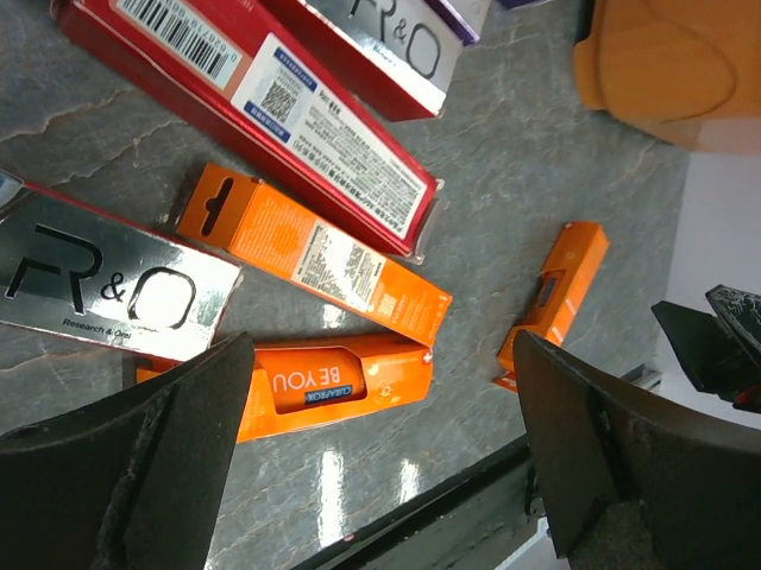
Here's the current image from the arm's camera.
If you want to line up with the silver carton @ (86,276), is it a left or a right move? Left.
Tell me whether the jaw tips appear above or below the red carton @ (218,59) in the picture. Below.
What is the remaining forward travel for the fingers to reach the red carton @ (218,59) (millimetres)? Approx. 104 mm.
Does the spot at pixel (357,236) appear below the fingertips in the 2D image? No.
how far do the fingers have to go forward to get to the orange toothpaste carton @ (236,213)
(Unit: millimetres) Approx. 80 mm.
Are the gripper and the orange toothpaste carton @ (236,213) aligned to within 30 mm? No.
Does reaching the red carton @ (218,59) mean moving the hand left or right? Left.
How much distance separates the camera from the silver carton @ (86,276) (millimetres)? Approx. 167 mm.
